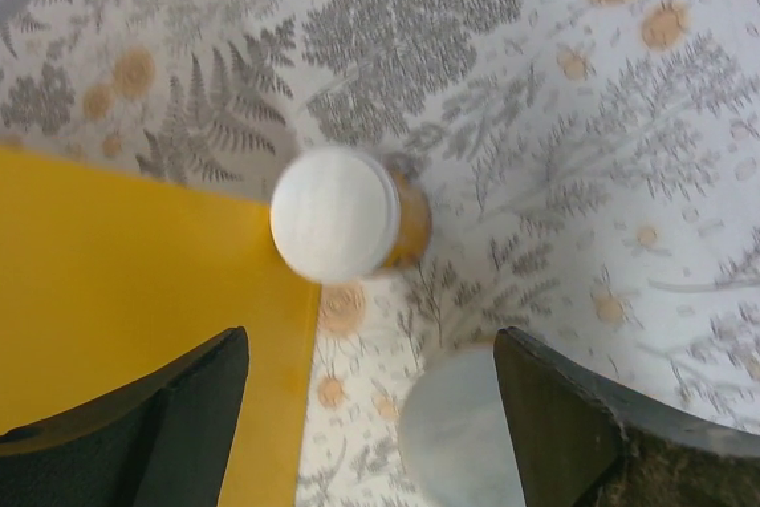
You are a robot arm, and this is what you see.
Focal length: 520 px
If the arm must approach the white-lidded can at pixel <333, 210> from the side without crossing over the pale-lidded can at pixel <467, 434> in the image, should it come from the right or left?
Left
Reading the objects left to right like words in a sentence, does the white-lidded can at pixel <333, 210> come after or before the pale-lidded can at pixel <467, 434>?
Before
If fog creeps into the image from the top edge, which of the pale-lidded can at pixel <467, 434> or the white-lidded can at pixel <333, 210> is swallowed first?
The white-lidded can
